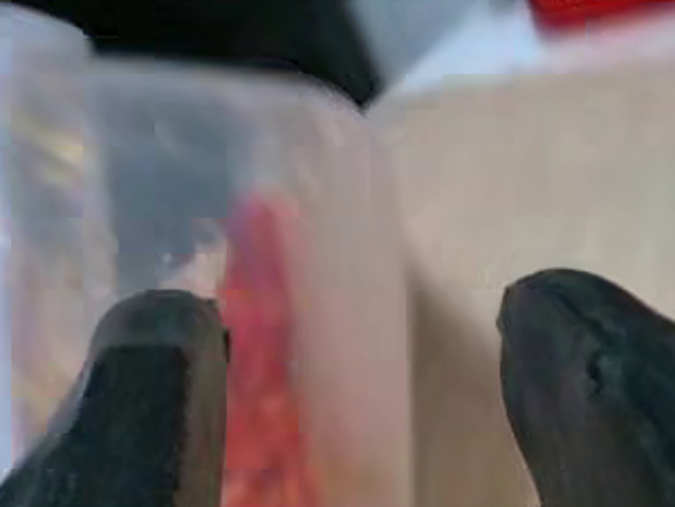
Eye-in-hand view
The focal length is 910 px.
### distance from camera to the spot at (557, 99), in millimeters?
417 mm.

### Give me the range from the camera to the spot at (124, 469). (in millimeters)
63 mm.

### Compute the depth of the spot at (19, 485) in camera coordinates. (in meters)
0.063 m.

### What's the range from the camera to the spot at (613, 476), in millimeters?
72 mm.

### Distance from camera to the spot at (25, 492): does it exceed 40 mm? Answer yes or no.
Yes.

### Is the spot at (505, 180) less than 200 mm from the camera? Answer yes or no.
No.

